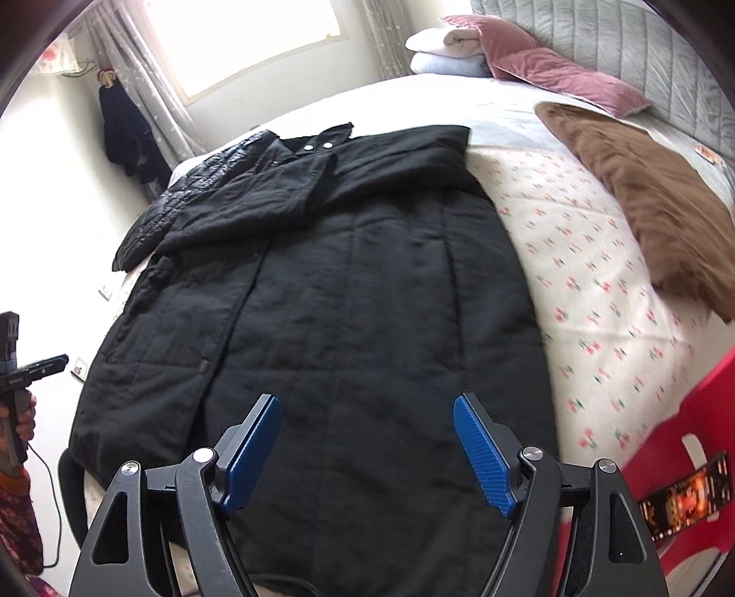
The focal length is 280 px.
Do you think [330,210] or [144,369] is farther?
[330,210]

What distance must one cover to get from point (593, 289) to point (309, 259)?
300mm

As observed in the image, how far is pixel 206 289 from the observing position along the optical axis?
1.080ft

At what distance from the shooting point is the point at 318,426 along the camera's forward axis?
192 mm

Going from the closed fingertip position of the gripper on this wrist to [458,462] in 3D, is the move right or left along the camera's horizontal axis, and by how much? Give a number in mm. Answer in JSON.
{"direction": "right", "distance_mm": 56}

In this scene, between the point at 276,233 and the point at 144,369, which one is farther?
the point at 276,233

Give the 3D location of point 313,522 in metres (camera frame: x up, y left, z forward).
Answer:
(-0.135, 0.036, 0.152)

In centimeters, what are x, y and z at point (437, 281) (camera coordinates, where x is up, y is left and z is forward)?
(3.3, -6.0, 23.9)

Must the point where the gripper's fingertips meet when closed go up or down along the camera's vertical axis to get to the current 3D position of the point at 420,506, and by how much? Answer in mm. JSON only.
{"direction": "down", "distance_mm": 79}

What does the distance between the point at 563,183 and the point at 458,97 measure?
2.140 feet

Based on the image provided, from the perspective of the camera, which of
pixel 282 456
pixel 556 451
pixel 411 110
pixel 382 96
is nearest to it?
pixel 556 451

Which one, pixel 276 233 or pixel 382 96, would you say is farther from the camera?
pixel 382 96

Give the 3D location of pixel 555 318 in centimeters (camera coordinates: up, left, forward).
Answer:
(0.2, -16.2, 20.8)

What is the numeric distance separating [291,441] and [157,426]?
15.0 cm

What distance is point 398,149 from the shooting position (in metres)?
0.35

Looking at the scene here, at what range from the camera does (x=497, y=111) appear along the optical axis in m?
0.55

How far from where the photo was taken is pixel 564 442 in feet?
0.50

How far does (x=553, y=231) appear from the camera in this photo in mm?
263

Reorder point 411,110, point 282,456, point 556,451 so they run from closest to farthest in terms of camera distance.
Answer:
1. point 556,451
2. point 282,456
3. point 411,110

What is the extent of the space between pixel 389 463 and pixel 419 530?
0.05m

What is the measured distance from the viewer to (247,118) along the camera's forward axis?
5.771ft

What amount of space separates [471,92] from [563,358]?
102.3 centimetres

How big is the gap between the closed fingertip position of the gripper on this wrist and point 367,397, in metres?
0.07

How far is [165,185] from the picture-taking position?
160.6cm

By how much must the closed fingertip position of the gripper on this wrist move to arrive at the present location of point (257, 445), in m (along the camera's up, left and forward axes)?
(-0.006, 0.038, -0.045)

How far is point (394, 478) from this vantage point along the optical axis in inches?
6.35

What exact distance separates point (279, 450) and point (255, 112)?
2.53 metres
